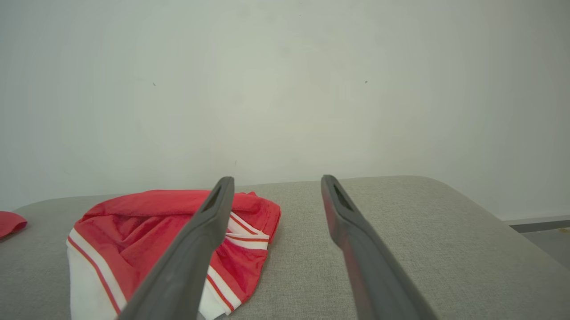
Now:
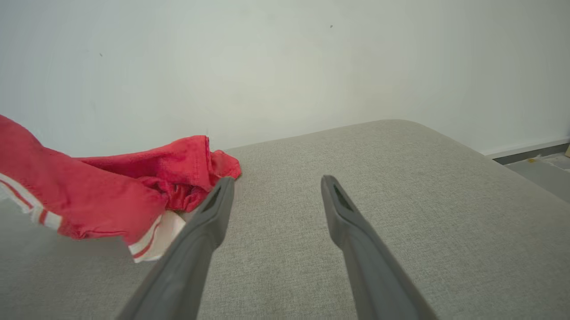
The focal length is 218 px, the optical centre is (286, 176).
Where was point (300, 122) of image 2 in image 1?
[325, 165]
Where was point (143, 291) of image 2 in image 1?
on the gripper
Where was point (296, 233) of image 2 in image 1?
[321, 294]
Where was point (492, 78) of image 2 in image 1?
[522, 145]
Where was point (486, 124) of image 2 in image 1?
[513, 189]
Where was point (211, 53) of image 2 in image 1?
[253, 95]
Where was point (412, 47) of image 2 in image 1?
[442, 109]
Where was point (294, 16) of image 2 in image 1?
[332, 72]
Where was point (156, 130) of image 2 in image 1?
[190, 156]
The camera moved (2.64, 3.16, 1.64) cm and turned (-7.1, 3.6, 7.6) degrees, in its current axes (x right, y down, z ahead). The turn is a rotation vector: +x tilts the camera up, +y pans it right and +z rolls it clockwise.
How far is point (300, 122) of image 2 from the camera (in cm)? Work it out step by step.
Match in image 1: (325, 165)
Lens distortion: small
Corrected for the turn = (325, 165) rotated by (7.1, -3.6, -7.6) degrees = (308, 134)
Parallax in y = 134 - 122 = 12 px
Pixels from centre = 134 - 176 = -42 px
Depth = (focal length * move down - pixels from centre * move ahead) / parallax = (218 * 3.16 - (-42) * 1.64) / 12 = (688.88 - (-68.88)) / 12 = 757.76 / 12 = 63.1 cm
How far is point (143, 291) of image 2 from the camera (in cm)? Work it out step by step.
Match in image 1: it moves with the camera, so can't triangulate
Depth by eye ≈ 5.5 cm
